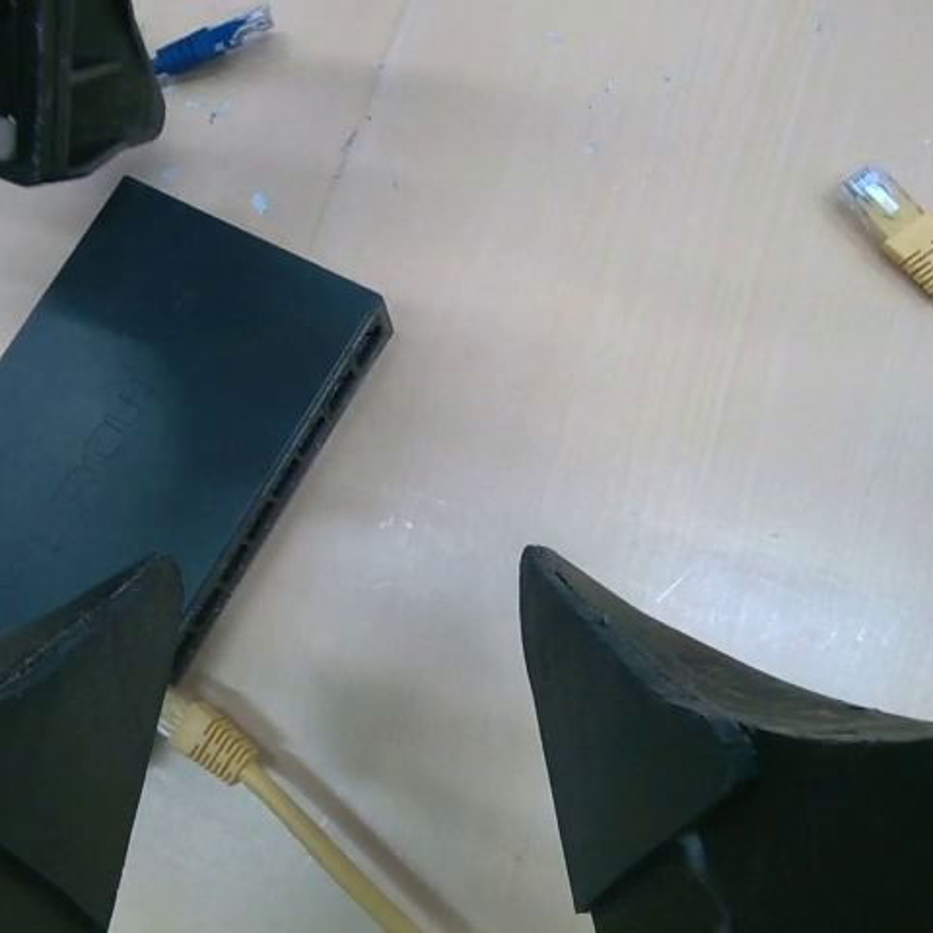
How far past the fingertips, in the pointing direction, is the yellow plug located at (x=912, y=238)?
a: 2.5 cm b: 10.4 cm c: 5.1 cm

b

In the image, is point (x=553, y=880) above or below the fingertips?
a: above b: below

b

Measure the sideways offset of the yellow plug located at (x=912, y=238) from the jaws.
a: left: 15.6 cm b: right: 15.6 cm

b

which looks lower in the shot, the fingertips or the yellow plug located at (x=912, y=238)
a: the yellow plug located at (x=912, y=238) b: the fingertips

b

